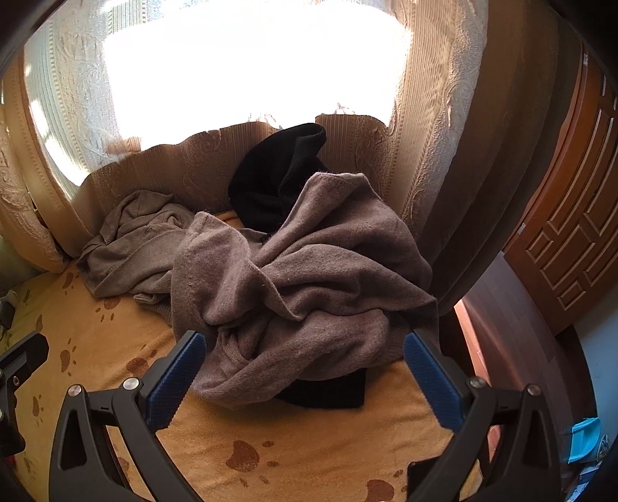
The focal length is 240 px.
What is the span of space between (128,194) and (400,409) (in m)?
0.526

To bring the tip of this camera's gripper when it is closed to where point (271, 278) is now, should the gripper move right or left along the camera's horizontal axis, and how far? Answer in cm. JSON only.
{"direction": "left", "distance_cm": 2.9}

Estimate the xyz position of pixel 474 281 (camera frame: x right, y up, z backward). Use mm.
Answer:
(649, -71, -734)

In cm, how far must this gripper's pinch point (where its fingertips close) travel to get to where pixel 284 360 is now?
6.5

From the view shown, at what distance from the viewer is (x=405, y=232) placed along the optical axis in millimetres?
270

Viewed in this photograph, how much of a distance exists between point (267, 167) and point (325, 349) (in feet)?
0.939

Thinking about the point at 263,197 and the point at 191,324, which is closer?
the point at 191,324

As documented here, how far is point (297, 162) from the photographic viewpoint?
1.007 feet

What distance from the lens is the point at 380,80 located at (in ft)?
0.964

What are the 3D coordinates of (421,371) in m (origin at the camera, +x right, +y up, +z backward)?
(0.050, -0.046, -0.084)

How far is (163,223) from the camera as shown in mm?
311

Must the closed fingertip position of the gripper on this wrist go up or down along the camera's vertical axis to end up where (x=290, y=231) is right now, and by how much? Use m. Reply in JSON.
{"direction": "up", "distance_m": 0.069}

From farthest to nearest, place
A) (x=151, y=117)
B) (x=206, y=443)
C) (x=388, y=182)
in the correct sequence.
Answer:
(x=388, y=182)
(x=151, y=117)
(x=206, y=443)

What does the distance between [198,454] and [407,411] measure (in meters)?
0.244

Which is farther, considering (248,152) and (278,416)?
(248,152)

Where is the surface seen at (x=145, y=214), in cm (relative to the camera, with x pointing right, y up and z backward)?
(-27.5, 8.3, -34.0)

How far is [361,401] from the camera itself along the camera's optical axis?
221mm

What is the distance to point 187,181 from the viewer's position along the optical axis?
359 mm

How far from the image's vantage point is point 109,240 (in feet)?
1.028

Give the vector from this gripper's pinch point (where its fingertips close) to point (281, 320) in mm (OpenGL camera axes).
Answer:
(-21, -14, -75)

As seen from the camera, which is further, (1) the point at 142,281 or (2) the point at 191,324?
(1) the point at 142,281

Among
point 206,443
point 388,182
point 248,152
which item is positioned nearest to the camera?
point 206,443

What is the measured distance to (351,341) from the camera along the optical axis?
19.3 cm

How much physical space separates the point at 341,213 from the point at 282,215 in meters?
0.098

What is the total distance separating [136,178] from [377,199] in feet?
1.292

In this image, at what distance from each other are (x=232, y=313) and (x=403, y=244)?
0.666ft

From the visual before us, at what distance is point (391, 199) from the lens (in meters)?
0.435
